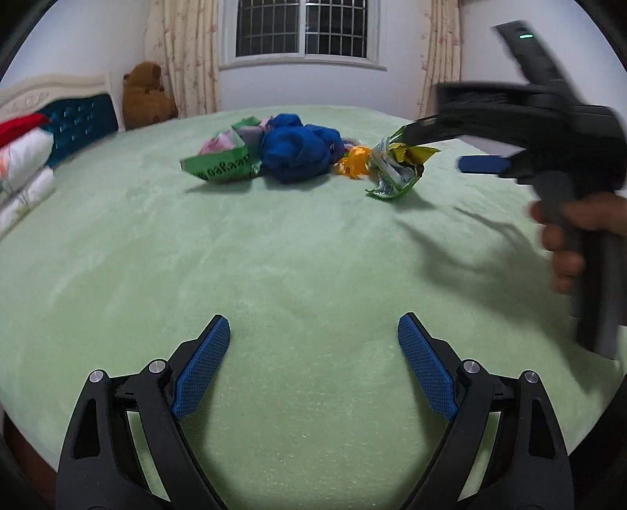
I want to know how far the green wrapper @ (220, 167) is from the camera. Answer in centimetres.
23.8
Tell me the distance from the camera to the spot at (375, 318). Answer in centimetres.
12.1
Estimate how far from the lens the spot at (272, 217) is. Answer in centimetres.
20.4
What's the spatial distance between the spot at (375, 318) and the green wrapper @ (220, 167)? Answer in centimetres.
22.2
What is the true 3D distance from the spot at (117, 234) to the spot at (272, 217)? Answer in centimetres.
17.1
